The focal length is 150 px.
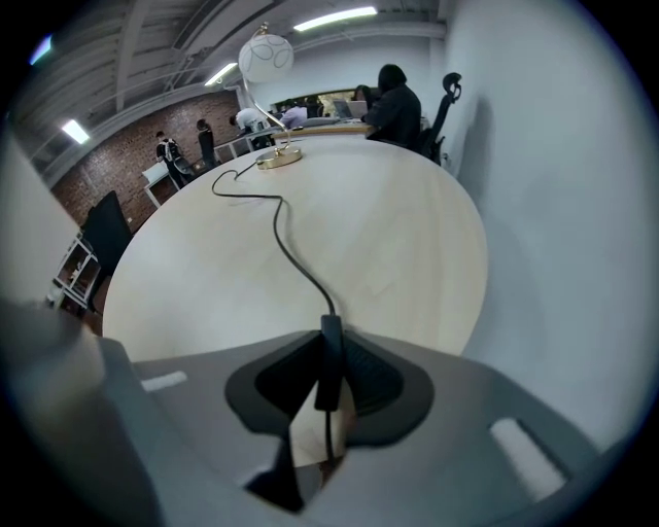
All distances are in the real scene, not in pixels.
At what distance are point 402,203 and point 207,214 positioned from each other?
0.38 m

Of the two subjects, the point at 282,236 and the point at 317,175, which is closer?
the point at 282,236

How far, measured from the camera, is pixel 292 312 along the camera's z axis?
13.1cm

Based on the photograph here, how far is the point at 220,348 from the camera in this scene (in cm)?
11.2

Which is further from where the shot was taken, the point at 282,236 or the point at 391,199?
the point at 391,199

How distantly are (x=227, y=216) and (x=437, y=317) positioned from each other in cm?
34.6

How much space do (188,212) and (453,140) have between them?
2170mm

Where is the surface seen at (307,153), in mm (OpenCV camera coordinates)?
(-77, -351, 466)

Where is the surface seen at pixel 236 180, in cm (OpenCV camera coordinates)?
(-27.8, -22.7, 39.0)

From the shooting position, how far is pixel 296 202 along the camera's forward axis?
0.830ft

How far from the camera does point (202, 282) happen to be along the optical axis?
162 millimetres

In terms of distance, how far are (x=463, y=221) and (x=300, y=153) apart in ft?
1.51

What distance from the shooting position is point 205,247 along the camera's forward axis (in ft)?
0.68

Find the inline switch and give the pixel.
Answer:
[330, 356]

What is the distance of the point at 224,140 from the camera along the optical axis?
3.62 metres

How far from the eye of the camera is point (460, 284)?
12.8 cm

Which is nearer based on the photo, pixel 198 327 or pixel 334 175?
pixel 198 327

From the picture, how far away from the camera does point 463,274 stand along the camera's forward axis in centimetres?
13.4
